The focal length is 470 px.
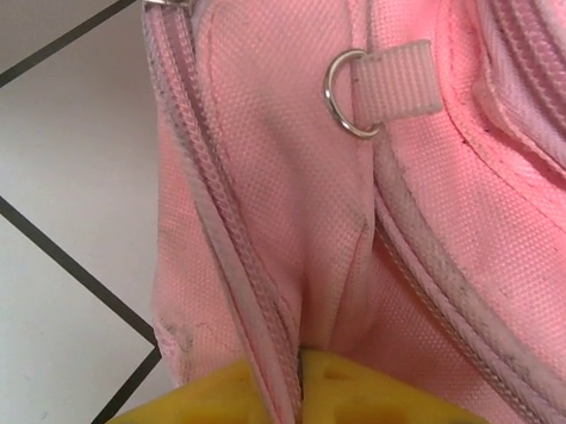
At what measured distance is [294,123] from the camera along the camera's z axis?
84mm

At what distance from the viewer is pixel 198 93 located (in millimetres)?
83

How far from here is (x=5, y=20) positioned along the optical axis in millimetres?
163

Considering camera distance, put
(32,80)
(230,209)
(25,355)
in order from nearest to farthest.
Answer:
(230,209), (25,355), (32,80)

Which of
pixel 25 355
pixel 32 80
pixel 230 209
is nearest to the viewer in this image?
pixel 230 209

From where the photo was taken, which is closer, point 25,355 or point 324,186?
point 324,186

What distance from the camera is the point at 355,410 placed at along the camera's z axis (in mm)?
70

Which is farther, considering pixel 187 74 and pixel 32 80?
pixel 32 80

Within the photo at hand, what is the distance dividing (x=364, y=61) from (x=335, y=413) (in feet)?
0.196

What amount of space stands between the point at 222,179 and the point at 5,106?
0.114 metres

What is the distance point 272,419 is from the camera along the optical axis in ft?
0.209

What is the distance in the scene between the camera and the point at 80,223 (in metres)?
0.154

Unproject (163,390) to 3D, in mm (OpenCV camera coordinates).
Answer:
(-38, 56, 149)

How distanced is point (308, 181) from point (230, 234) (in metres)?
0.017

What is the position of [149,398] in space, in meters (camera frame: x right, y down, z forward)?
(-0.041, 0.058, 0.147)

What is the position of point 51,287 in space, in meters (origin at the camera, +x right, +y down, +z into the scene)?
(-0.071, 0.023, 0.145)

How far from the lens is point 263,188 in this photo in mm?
85

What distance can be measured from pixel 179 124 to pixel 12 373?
10.0cm

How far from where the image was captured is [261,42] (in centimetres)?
8.4

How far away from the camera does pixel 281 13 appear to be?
0.084m

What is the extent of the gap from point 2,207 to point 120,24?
3.29 inches

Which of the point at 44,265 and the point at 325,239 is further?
the point at 44,265
